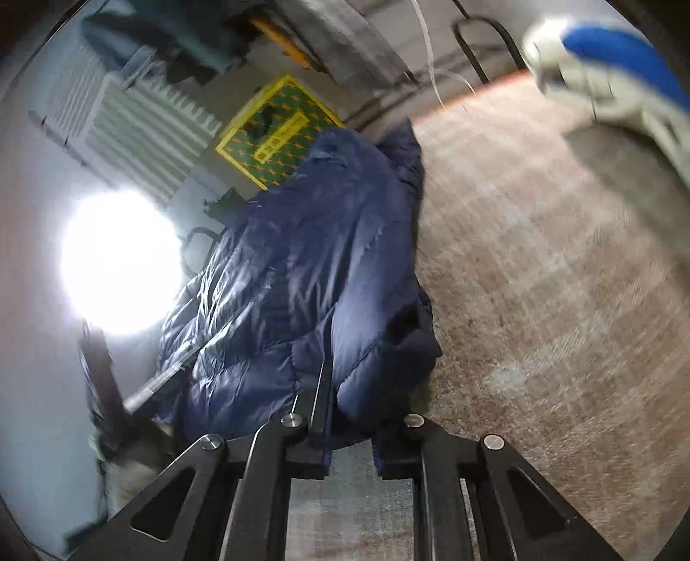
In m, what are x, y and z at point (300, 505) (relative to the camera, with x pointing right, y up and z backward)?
(-0.027, -0.123, -0.119)

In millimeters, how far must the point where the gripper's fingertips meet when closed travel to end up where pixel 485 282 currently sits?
89

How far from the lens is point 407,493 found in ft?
0.313

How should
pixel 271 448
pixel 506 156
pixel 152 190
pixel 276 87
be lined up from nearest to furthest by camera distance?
1. pixel 271 448
2. pixel 506 156
3. pixel 276 87
4. pixel 152 190

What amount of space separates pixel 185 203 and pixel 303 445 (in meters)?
1.067

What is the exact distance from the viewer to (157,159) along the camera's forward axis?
0.658 metres

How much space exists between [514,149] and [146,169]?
3.475ft

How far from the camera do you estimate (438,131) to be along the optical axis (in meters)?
0.242

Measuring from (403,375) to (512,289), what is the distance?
0.083m

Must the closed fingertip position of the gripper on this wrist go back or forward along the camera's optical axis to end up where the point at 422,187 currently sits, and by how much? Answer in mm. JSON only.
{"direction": "forward", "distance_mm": 79}

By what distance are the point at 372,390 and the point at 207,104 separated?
0.945 metres

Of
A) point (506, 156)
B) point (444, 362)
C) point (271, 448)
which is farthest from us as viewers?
point (506, 156)

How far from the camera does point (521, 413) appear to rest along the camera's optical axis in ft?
0.298

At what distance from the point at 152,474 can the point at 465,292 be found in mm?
255

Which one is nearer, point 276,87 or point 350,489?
point 350,489

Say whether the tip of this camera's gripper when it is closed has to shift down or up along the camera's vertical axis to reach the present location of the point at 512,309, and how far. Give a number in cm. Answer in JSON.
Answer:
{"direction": "up", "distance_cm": 3.0}

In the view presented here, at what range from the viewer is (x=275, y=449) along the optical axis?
0.212 ft

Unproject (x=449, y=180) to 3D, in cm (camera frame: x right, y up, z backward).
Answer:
(8.5, 9.5, -19.2)

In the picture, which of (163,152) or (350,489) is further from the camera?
(163,152)

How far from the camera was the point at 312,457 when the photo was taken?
0.222ft

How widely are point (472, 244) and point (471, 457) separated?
127mm

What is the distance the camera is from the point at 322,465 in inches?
2.57

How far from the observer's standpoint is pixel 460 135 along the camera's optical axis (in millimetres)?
215

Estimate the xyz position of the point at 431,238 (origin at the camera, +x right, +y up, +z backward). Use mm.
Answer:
(59, 40, -176)

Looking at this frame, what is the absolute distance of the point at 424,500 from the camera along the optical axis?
47 mm

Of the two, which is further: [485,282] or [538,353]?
[485,282]

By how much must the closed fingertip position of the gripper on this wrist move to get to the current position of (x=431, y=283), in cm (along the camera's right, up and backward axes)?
(5.1, 4.5, -2.9)
